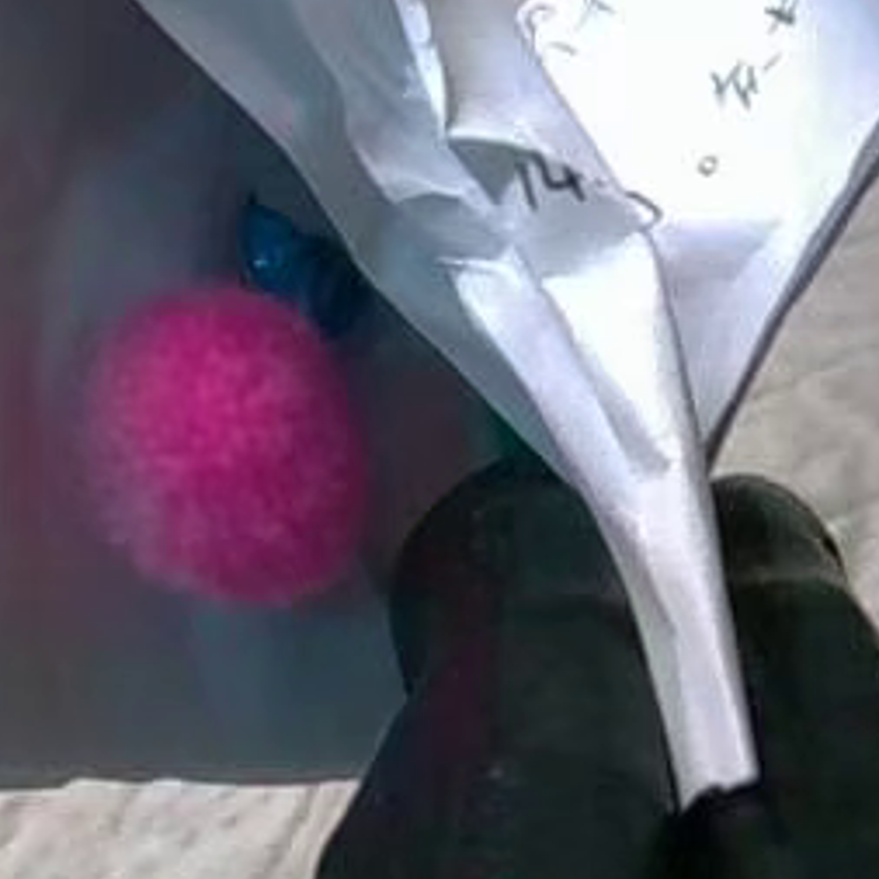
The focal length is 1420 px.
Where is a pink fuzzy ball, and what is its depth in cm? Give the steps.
Position in the image: (224, 463)
Opposite edges: (224, 290), (224, 599)
Span in the image = 599 - 290 = 309 px
Real span ~ 2.2 cm
Depth = focal length * real span / span in the image = 1420 * 2.2 / 309 = 10.1 cm
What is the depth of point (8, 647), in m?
0.10
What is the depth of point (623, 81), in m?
0.12
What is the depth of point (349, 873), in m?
0.06
